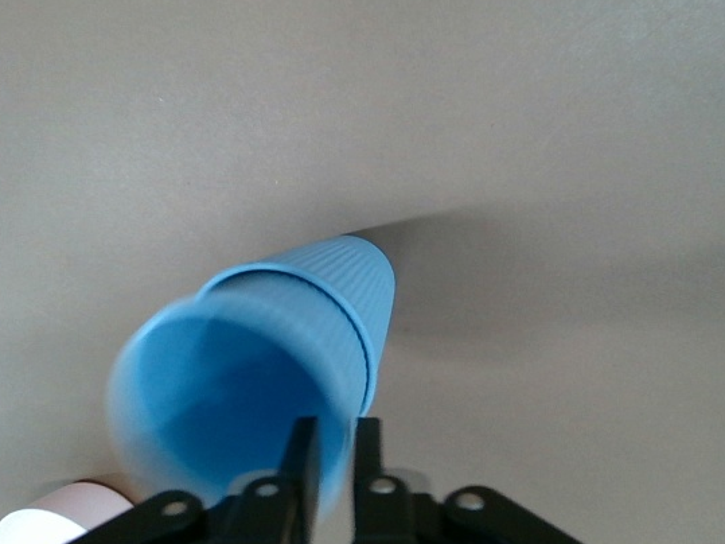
Q: Can you measure the spot at (425,241) to the spot at (689,272) (millimetres)? Format: JSON
A: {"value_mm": 135}
Q: Can you measure the spot at (98,356) to the spot at (470,38) (millimetres)? Format: JSON
A: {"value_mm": 316}
Q: Can you measure the spot at (642,74) to the spot at (541,405) (millimetres)? Format: JSON
A: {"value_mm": 183}
